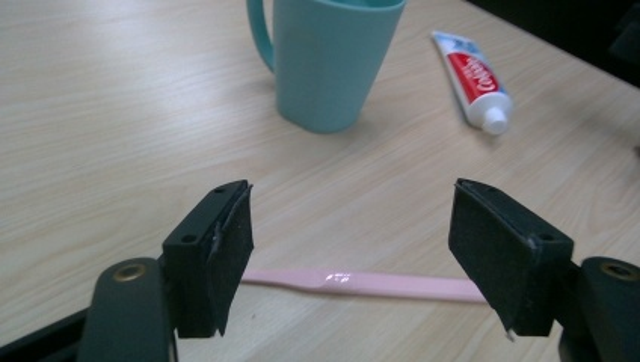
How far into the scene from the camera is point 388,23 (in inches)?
7.87

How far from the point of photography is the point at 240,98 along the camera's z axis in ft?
0.90

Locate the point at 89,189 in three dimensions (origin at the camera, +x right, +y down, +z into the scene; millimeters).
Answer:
(-137, 5, 192)

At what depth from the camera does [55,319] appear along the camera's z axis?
146 mm

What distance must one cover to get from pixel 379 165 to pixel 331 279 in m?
0.10

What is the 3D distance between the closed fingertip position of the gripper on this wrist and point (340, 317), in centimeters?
8.4

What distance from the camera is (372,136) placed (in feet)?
0.89

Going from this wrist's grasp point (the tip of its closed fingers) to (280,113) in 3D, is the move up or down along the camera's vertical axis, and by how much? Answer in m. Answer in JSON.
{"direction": "up", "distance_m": 0.063}

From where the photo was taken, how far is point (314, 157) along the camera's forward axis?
243mm

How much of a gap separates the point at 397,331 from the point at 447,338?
2.7 cm

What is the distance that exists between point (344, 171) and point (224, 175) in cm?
8.4

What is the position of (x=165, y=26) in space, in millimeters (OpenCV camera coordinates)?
(-159, -159, 333)

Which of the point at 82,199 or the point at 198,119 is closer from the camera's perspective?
the point at 82,199

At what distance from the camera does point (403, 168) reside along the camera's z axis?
0.827 feet

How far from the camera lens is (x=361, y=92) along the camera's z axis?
241 mm

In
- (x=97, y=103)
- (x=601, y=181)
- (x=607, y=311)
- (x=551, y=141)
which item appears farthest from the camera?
(x=551, y=141)

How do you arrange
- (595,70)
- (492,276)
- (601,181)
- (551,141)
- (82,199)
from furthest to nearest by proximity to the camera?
1. (595,70)
2. (551,141)
3. (601,181)
4. (82,199)
5. (492,276)

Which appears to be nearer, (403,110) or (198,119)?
(198,119)

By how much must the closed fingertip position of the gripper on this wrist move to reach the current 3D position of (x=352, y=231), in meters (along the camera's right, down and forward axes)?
(0.010, 0.024, 0.092)

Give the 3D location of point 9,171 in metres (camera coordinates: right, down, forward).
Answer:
(-0.183, -0.006, 0.191)

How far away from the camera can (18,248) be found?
0.16m

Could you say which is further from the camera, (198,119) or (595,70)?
(595,70)

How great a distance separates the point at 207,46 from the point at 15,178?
19.8 centimetres

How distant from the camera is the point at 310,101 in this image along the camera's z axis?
0.24m

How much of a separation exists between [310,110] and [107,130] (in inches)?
5.58

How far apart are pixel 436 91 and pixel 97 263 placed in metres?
0.32

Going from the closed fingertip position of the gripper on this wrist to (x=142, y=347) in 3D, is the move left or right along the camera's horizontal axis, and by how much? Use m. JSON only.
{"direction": "left", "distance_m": 0.035}
